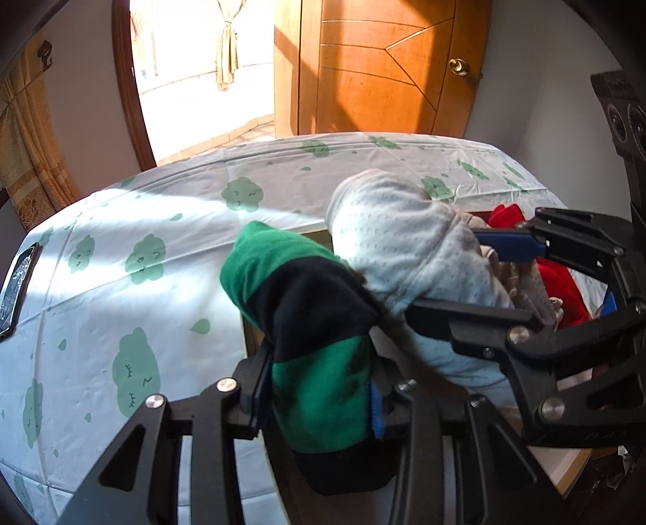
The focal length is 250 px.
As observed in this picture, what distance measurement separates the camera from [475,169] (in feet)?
1.141

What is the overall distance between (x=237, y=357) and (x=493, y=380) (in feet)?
0.459

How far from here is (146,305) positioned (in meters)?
0.157

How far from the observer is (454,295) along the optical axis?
8.8 centimetres

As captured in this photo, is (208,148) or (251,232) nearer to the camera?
(251,232)

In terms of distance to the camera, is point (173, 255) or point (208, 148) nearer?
point (173, 255)

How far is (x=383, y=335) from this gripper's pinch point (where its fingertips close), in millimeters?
49

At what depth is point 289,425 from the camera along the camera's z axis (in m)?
0.080

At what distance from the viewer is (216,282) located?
0.569 feet

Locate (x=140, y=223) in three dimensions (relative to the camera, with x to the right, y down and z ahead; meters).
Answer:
(-0.192, -0.058, 0.215)

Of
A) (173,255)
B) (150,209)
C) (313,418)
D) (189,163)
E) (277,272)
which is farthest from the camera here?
(189,163)

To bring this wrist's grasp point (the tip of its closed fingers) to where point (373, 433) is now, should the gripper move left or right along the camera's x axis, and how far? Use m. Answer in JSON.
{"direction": "right", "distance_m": 0.021}

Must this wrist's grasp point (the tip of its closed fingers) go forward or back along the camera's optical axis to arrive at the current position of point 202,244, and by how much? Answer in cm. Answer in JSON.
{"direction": "forward", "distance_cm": 6.6}

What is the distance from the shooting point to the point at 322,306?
9.1 cm

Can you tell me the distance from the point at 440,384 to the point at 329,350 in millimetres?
97

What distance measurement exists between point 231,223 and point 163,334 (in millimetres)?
116

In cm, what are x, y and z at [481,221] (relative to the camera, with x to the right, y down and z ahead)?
(10.8, -3.5, 13.2)

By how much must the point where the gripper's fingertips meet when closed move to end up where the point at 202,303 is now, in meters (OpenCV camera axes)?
(-0.081, -0.015, 0.031)

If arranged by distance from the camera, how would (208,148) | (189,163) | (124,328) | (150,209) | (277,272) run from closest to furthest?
(277,272) < (124,328) < (150,209) < (189,163) < (208,148)

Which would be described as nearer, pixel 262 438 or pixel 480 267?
pixel 480 267

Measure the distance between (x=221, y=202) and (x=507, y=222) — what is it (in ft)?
0.912

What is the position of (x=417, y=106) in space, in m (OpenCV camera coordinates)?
(0.364, -0.608, 0.678)

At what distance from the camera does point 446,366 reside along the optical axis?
0.094 meters

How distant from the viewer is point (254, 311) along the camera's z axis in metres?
0.103

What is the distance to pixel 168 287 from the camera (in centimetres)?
16.8

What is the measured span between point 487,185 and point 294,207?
32.6cm

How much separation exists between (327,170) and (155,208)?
0.211 meters
